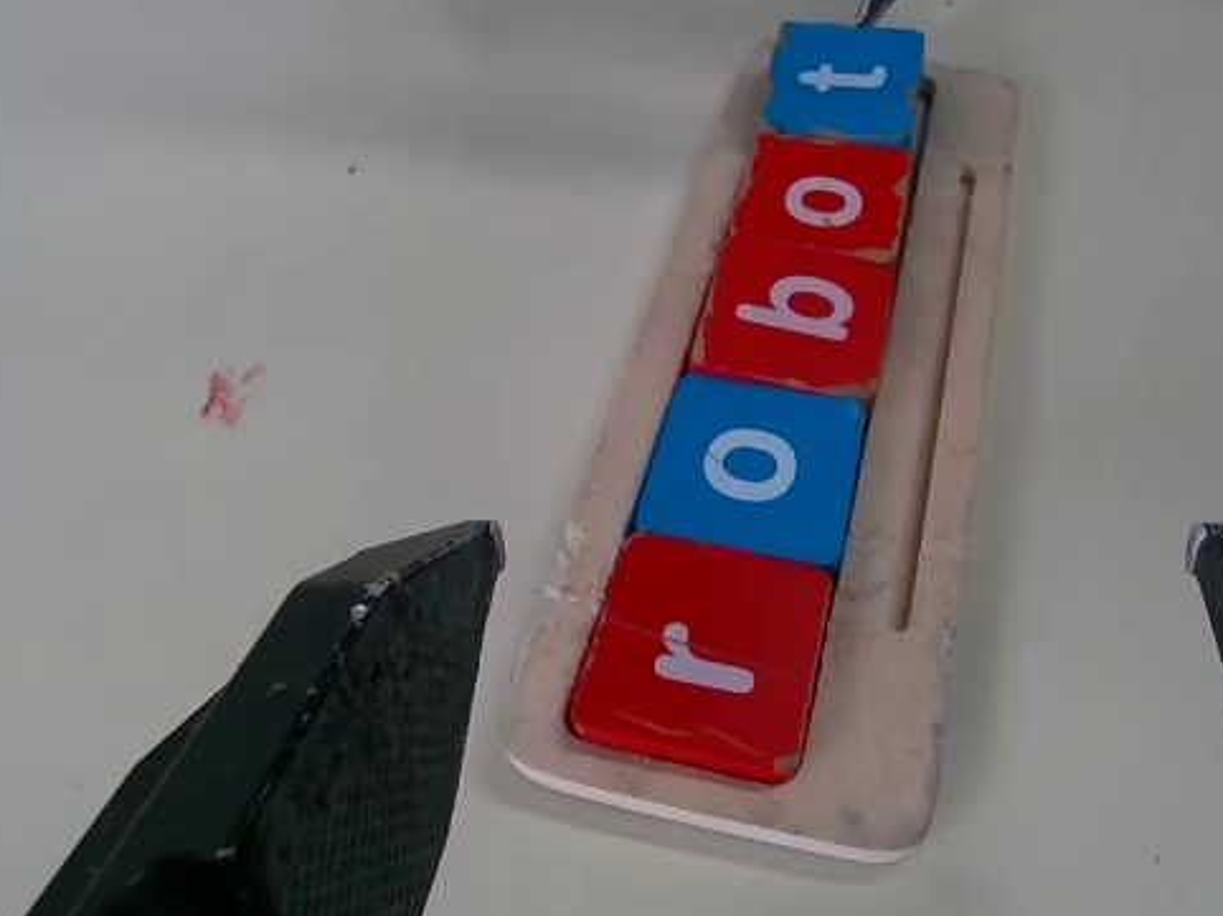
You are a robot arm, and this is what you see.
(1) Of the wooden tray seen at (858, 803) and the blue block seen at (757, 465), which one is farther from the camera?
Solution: It's the blue block.
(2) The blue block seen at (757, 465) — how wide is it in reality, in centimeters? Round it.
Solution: Approximately 3 cm.
